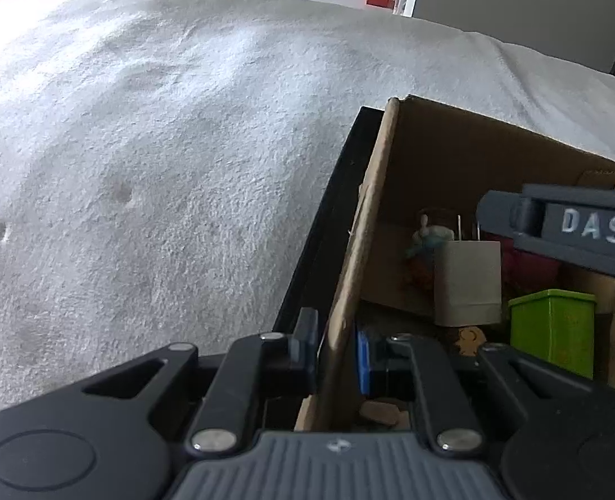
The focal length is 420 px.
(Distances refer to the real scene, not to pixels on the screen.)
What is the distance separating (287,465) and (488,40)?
0.65m

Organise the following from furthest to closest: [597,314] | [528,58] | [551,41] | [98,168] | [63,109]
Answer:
[551,41]
[528,58]
[63,109]
[98,168]
[597,314]

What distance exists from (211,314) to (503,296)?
0.534ft

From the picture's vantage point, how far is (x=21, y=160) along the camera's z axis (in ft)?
0.92

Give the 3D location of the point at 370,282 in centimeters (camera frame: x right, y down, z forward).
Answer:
(3.4, 1.8, 22.6)

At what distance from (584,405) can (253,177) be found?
0.25 metres

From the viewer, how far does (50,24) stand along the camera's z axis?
489mm

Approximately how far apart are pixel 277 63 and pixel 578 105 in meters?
0.39

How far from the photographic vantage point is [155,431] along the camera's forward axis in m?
0.07

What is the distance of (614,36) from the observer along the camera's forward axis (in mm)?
1116

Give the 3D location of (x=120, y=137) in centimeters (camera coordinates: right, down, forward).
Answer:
(-15.3, -8.8, 30.5)

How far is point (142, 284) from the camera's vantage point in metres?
0.22

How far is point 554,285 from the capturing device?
210mm

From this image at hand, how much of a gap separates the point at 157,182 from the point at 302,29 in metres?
0.34

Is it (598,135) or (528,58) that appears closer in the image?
(598,135)

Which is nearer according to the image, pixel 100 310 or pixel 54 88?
pixel 100 310

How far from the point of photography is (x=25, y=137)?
0.991 feet

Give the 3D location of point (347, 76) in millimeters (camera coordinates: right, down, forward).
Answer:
(41, -184, 415)

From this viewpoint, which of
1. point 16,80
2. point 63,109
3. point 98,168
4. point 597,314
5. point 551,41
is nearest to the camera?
point 597,314

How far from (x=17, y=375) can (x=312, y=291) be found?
172mm

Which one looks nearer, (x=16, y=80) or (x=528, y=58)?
(x=16, y=80)

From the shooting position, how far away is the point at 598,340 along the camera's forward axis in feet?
0.57

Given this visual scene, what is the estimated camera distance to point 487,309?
0.632 feet
